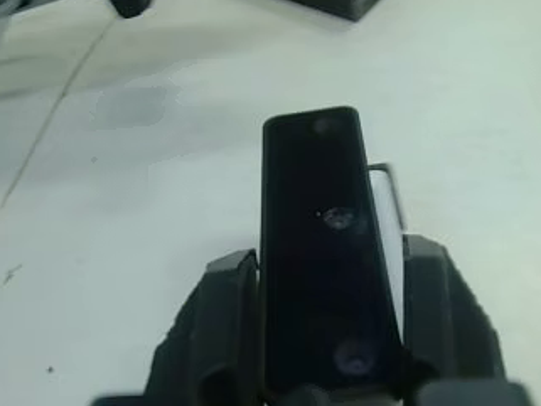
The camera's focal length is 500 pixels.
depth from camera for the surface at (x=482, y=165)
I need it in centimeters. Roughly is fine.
24 cm
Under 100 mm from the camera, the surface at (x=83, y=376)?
No
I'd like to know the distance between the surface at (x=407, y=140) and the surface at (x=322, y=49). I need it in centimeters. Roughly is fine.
9 cm
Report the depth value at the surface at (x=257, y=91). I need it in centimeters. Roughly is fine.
30 cm
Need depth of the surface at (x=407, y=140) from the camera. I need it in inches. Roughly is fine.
10 in
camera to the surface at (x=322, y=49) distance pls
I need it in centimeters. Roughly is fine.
31 cm
